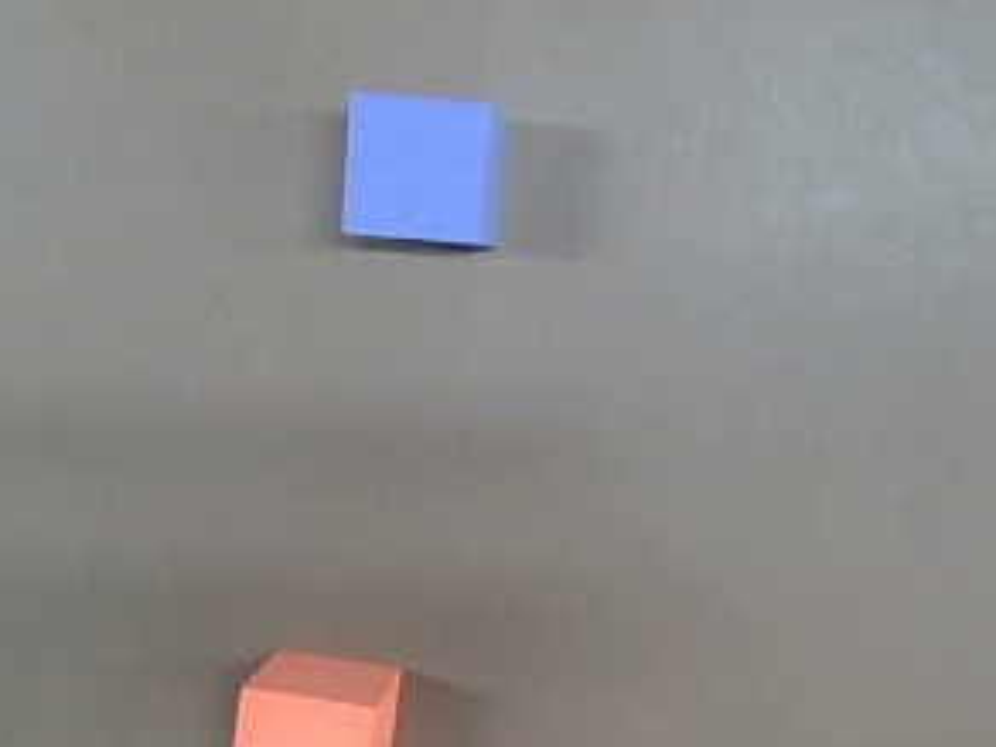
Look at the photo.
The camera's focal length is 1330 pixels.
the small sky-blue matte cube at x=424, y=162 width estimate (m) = 0.065
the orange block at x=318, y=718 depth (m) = 0.592
